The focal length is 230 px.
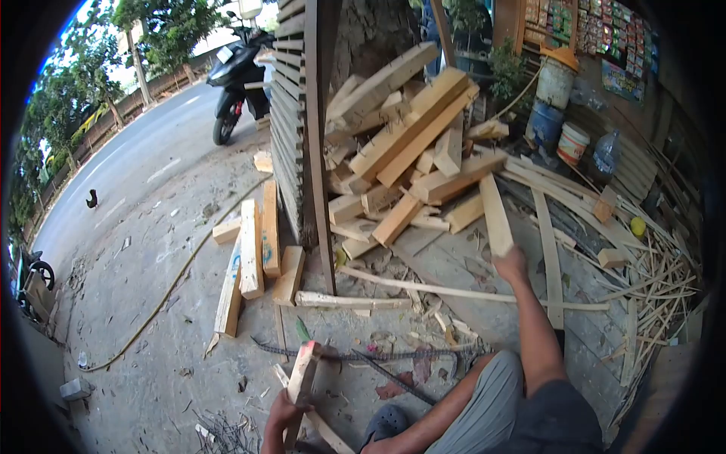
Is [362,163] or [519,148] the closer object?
[362,163]

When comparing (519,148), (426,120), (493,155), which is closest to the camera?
(426,120)

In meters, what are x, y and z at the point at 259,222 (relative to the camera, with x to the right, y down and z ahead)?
(-0.467, -0.027, 0.982)

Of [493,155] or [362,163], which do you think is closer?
[362,163]

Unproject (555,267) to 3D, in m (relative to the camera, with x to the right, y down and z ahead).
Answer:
(0.776, 0.159, 0.683)

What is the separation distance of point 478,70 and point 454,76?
4.923ft

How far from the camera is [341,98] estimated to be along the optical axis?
2.219 ft

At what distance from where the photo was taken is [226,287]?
0.782 metres

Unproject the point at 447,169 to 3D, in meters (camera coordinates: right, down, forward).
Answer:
(0.255, -0.178, 0.654)

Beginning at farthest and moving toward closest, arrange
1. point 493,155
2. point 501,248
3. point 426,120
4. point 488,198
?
point 493,155, point 488,198, point 426,120, point 501,248

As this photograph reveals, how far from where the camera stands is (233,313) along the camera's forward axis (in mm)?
733

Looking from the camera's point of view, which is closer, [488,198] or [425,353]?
[425,353]

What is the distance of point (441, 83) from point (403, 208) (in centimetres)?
45.6

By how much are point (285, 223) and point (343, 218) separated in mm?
455

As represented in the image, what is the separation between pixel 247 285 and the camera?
727 millimetres

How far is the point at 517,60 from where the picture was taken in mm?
1191

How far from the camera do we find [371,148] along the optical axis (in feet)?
2.301

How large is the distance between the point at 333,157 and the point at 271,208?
405 millimetres

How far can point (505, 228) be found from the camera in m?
0.614

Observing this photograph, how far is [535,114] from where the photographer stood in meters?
1.321

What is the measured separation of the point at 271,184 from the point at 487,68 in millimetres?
2059

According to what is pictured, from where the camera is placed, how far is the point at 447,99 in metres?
0.625

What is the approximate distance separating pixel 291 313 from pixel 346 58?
3.083ft
